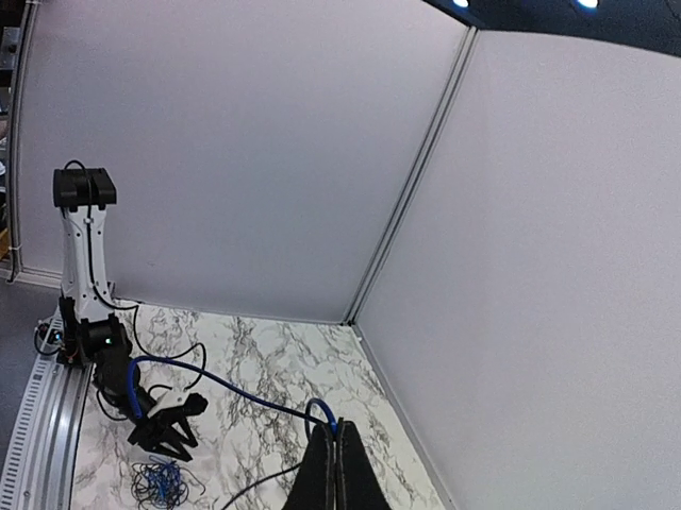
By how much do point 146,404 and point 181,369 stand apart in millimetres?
254

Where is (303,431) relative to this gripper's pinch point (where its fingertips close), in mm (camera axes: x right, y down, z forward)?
(-59, 325, 613)

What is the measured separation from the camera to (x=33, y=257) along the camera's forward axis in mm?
760

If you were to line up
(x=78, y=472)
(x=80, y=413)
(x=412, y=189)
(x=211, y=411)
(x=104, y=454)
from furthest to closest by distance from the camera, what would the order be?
(x=412, y=189) > (x=211, y=411) > (x=80, y=413) > (x=104, y=454) > (x=78, y=472)

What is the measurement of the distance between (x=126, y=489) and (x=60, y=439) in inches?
6.06

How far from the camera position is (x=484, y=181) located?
756 mm

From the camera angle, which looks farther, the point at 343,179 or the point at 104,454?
the point at 343,179

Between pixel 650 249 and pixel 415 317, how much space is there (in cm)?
58.8

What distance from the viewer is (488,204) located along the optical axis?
738 mm

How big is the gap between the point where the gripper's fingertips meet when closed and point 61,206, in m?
0.53

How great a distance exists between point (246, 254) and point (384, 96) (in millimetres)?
549

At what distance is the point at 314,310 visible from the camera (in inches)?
44.72

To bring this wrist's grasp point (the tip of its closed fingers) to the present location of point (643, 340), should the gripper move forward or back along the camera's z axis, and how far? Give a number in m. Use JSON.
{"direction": "forward", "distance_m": 0.297}

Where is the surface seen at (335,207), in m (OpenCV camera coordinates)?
(0.011, -0.120, 0.982)

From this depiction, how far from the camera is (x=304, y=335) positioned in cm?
100.3

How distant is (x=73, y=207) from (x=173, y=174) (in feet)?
1.25

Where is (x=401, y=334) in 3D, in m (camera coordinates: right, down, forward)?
(0.184, 0.215, 0.938)

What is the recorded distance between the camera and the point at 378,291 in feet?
3.54

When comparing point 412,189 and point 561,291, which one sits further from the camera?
point 412,189

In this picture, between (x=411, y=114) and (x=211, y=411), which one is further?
(x=411, y=114)

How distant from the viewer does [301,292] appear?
108.8 centimetres

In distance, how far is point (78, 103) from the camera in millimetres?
638

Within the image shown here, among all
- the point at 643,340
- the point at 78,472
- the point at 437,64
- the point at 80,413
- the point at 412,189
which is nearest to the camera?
the point at 643,340

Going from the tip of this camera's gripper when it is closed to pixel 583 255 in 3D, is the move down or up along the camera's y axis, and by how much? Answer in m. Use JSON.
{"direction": "up", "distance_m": 0.046}

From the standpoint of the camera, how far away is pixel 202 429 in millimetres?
622

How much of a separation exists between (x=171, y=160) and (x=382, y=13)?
61.3 centimetres

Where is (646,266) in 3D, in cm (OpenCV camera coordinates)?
(46.9, 2.1, 40.6)
